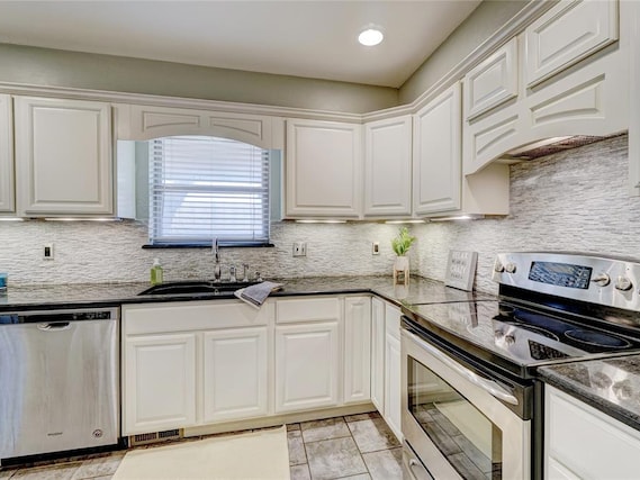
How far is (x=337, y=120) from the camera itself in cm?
263

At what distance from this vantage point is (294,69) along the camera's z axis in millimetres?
2725

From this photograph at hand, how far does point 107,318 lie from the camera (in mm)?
2024

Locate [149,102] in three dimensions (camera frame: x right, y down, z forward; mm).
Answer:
(-1160, -936, 2382)

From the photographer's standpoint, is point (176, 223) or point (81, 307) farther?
point (176, 223)

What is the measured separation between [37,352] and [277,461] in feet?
4.84

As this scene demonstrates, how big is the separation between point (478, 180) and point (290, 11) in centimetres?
149

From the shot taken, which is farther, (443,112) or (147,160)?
(147,160)

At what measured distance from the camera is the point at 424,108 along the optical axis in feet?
7.51

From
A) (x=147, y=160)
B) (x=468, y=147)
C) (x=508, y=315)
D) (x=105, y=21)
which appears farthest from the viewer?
(x=147, y=160)

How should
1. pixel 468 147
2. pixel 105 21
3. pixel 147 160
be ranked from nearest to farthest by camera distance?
1. pixel 468 147
2. pixel 105 21
3. pixel 147 160

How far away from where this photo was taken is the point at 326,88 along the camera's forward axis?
289 cm

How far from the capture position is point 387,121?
2544 mm

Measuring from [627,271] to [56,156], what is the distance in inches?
120

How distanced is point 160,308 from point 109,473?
2.95 ft

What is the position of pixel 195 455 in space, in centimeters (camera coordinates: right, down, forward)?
(-73, 128, 205)

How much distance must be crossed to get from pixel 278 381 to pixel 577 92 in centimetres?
218

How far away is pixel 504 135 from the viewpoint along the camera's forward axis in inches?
61.1

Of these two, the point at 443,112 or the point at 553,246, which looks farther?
the point at 443,112

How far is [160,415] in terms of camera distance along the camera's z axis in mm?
2127

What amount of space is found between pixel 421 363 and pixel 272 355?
106 cm

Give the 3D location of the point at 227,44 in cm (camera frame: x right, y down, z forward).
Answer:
(-64, -136, 240)

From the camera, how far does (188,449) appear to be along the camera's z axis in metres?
2.12
